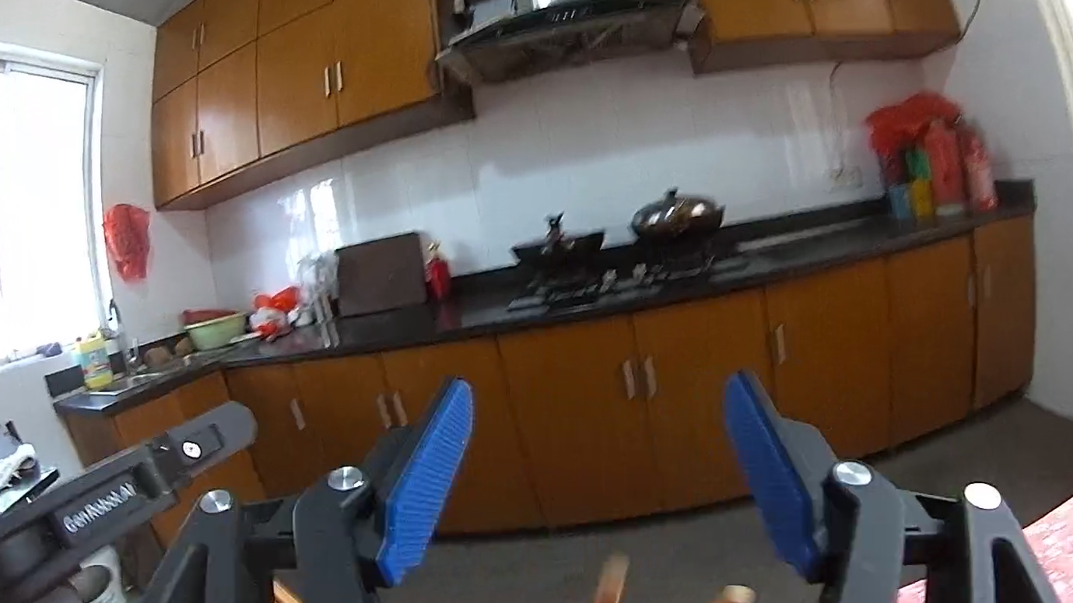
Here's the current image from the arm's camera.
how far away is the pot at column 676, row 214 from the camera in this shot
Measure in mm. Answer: 1467 millimetres.
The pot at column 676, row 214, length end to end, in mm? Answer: 294 millimetres.
